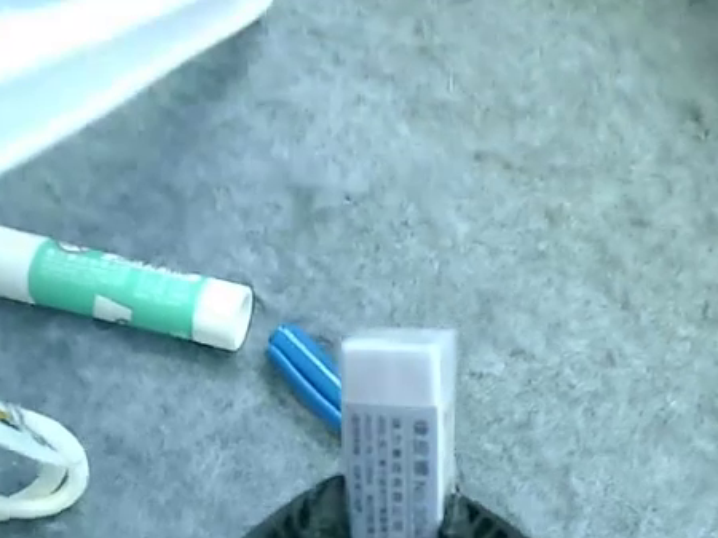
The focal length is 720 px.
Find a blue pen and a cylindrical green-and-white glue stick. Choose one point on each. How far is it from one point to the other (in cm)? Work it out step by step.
Blue pen: at (307, 374), depth ≈ 21.3 cm
Cylindrical green-and-white glue stick: at (99, 283), depth ≈ 20.2 cm
Difference in the image plane ≈ 6.1 cm
Depth difference = 21.3 - 20.2 = 1.1 cm
Distance = √(difference in the image plane² + depth difference²) = √(6.1² + 1.1²) = 6.2 cm
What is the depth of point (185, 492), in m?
0.210
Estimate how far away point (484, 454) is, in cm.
22.4
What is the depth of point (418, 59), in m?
0.248
